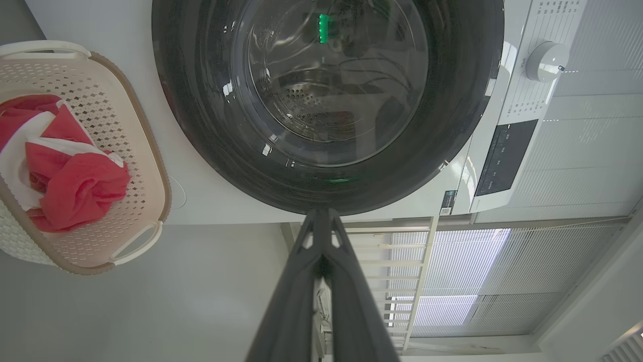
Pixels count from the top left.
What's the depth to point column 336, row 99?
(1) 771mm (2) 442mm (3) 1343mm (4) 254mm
2
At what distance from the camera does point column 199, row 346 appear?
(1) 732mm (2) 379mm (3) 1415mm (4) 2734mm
1
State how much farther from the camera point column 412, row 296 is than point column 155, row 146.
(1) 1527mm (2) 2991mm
1
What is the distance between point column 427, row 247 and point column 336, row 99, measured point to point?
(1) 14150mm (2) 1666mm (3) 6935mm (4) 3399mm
2
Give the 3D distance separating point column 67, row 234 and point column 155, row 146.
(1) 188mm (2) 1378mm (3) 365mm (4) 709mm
1
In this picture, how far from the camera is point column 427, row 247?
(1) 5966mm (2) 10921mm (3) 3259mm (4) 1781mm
4
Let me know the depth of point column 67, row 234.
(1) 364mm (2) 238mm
1
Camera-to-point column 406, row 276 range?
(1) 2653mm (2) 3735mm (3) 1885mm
3
